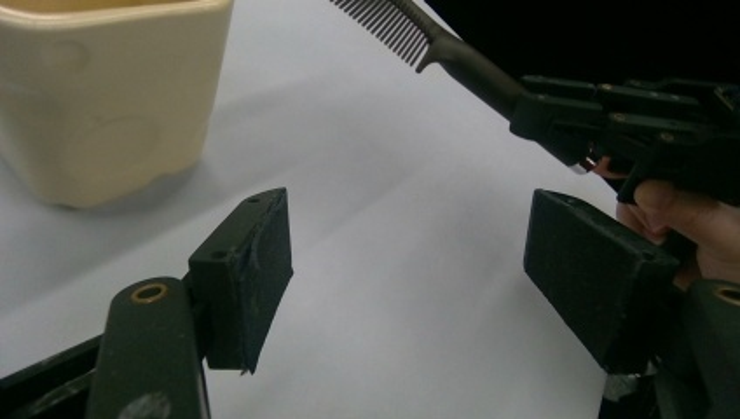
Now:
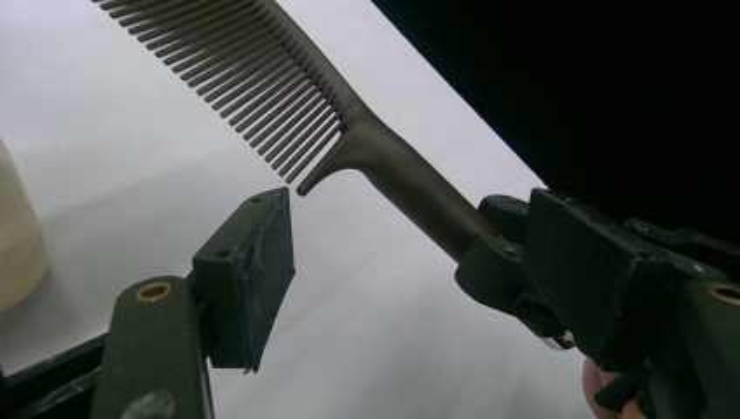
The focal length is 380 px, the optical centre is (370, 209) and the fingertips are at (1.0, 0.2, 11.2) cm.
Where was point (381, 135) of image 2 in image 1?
[453, 43]
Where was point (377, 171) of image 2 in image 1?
[454, 64]
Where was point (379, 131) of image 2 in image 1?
[452, 41]
